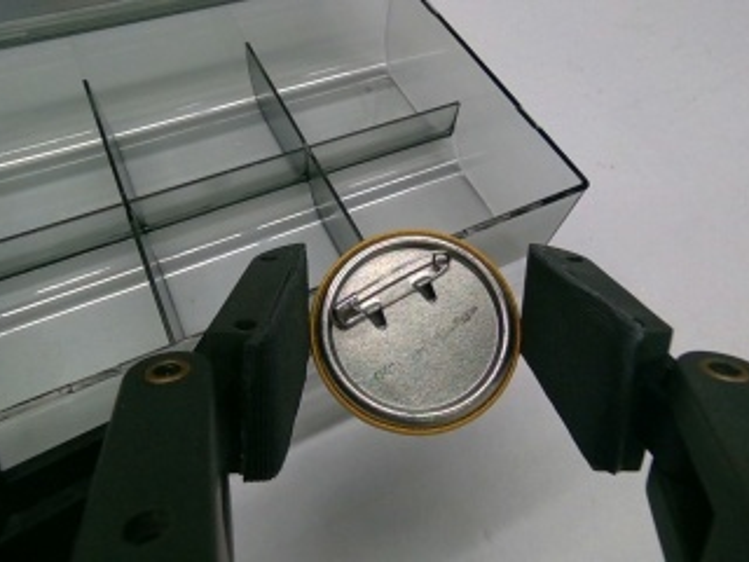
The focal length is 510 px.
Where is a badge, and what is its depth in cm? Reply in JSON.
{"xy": [415, 331], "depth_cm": 9.9}
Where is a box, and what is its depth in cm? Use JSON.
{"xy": [179, 221], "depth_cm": 17.0}
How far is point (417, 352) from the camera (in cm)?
9.8
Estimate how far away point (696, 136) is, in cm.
22.4
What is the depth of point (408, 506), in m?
0.137
